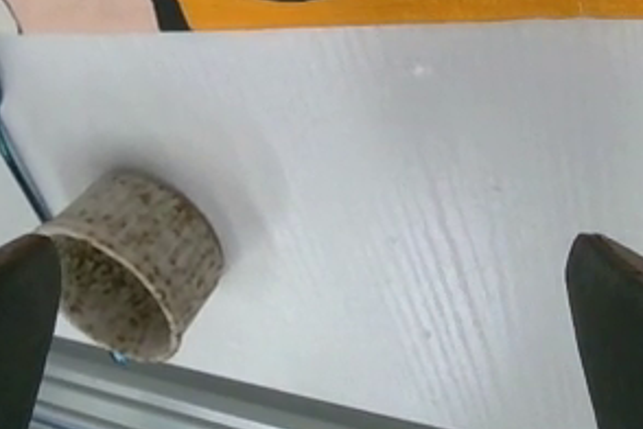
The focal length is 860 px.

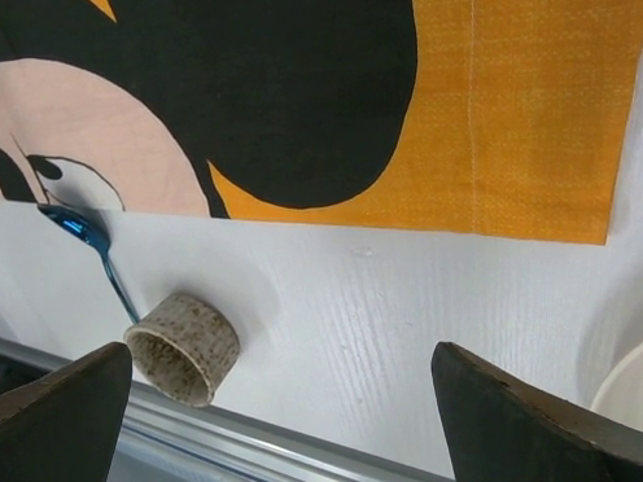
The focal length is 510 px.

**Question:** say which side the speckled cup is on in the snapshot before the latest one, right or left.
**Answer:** Left.

